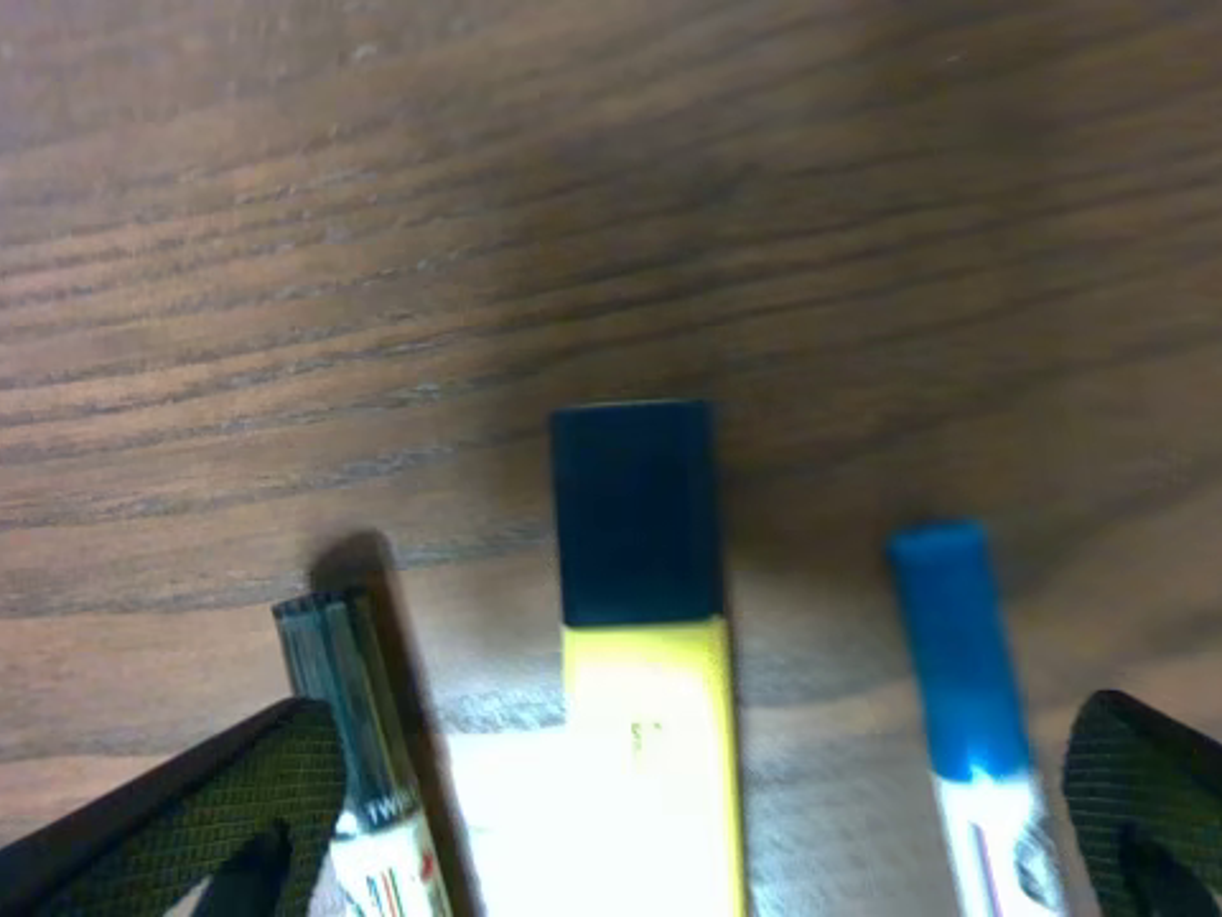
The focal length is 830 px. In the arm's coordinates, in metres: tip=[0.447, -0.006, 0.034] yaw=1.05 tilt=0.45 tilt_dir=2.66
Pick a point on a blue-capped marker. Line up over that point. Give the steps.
Blue-capped marker: pixel (994, 811)
Where the gripper would land: (697, 693)
Error right in the picture ≈ 0.045 m
Error up in the picture ≈ -0.018 m
Picture right, in the arm's axes = (cos(yaw), sin(yaw)) = (cos(1.05), sin(1.05)) = (0.498, 0.867)
Picture up, in the arm's axes = (-sin(yaw), cos(yaw)) = (-0.867, 0.498)
Move = error right * picture right + error up * picture up = 0.045 * (0.498, 0.867) + (-0.018) * (-0.867, 0.498) = (0.038, 0.030) m
Target = tip + move = (0.447, -0.006) + (0.038, 0.030) = (0.485, 0.024) m
Distance to move = sqrt(0.038^2 + 0.030^2) = 0.048 m
Lined up already (within 0.02 m)? 0.048 >= 0.02, so no
